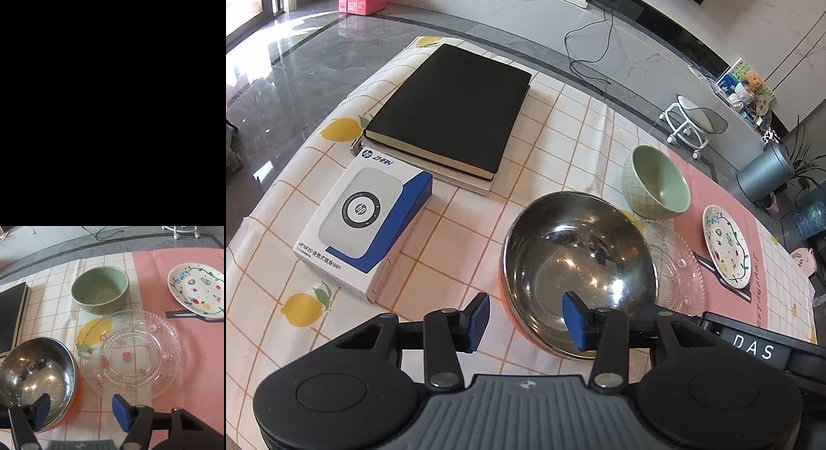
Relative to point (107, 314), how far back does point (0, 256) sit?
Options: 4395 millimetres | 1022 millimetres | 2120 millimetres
1022 millimetres
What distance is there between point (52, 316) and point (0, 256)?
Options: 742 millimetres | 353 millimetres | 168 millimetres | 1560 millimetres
1560 millimetres
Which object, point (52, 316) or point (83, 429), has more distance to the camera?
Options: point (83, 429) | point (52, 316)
point (52, 316)
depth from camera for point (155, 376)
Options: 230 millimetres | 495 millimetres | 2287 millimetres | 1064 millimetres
230 millimetres
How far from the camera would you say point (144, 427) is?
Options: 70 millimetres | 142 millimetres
70 millimetres
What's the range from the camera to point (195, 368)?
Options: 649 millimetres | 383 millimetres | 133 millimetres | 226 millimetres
226 millimetres
